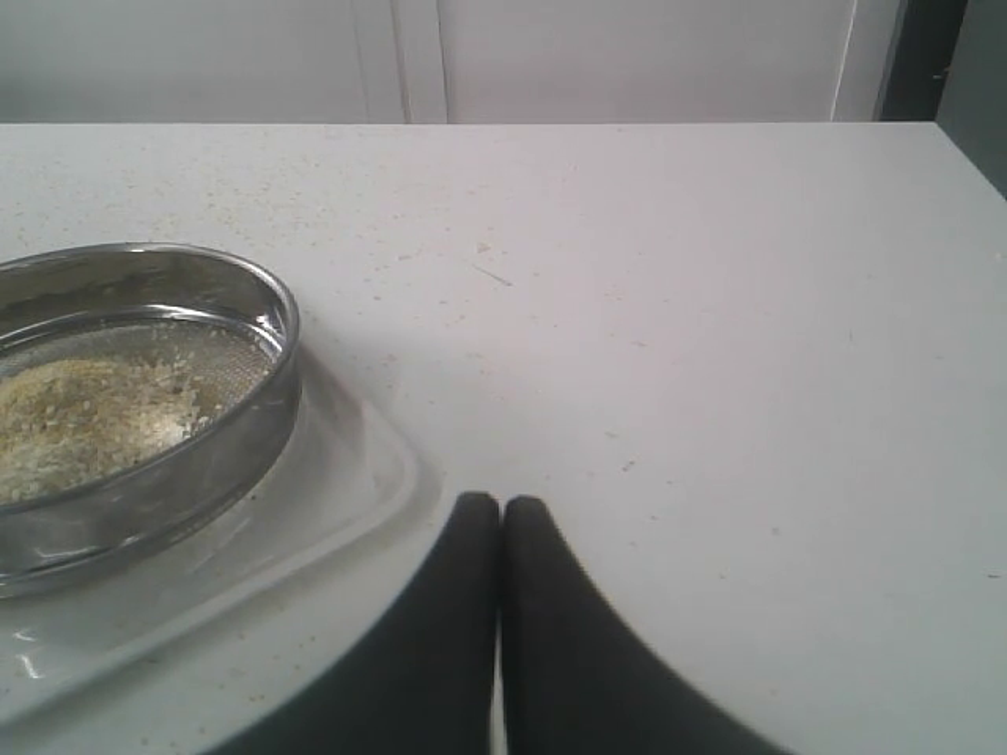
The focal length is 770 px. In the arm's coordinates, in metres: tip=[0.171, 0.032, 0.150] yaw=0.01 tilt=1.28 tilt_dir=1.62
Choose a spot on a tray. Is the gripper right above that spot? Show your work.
Tray: pixel (315, 510)
Spot straight below the gripper: below the picture
Offset right in the picture ≈ -0.098 m
Offset up in the picture ≈ 0.155 m
Picture right, in the arm's axes = (cos(yaw), sin(yaw)) = (cos(0.01), sin(0.01)) = (1.000, 0.010)
Picture up, in the arm's axes = (-sin(yaw), cos(yaw)) = (-0.010, 1.000)
Move = offset right * picture right + offset up * picture up = -0.098 * (1.000, 0.010) + 0.155 * (-0.010, 1.000) = (-0.100, 0.154) m
Goal = tip + move = (0.171, 0.032) + (-0.100, 0.154) = (0.071, 0.186) m
Length of the move = sqrt((-0.100)^2 + 0.154^2) = 0.184 m
Lined up (within 0.02 m)? 0.184 >= 0.02, so no
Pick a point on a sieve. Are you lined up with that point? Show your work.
Sieve: pixel (140, 409)
Spot straight below the gripper: below the picture
Offset right in the picture ≈ -0.187 m
Offset up in the picture ≈ 0.204 m
Picture right, in the arm's axes = (cos(yaw), sin(yaw)) = (cos(0.01), sin(0.01)) = (1.000, 0.010)
Picture up, in the arm's axes = (-sin(yaw), cos(yaw)) = (-0.010, 1.000)
Move = offset right * picture right + offset up * picture up = -0.187 * (1.000, 0.010) + 0.204 * (-0.010, 1.000) = (-0.189, 0.202) m
Goal = tip + move = (0.171, 0.032) + (-0.189, 0.202) = (-0.018, 0.234) m
Length of the move = sqrt((-0.189)^2 + 0.202^2) = 0.277 m
Lined up (within 0.02 m)? 0.277 >= 0.02, so no
